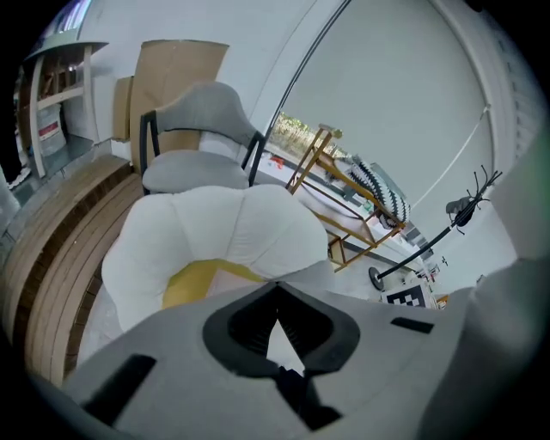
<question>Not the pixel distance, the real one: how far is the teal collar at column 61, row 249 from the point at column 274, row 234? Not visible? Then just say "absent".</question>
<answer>absent</answer>
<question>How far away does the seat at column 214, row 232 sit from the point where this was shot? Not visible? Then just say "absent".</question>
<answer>18.0 inches</answer>
